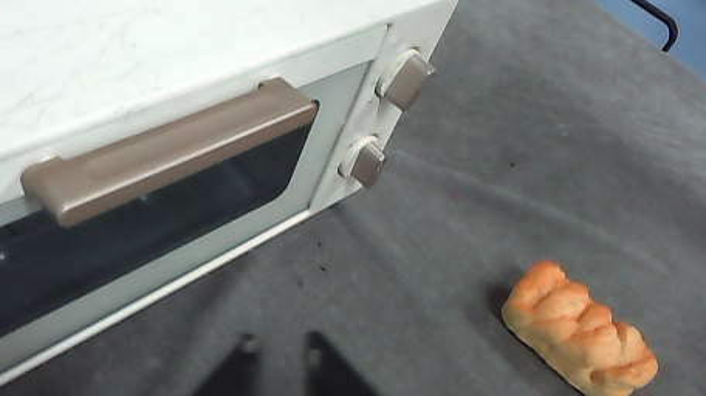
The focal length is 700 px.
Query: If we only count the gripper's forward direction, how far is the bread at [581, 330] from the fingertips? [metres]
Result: approximately 0.312 m
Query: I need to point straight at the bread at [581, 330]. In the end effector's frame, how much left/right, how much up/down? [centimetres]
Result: 20.2 cm right, then 19.0 cm down
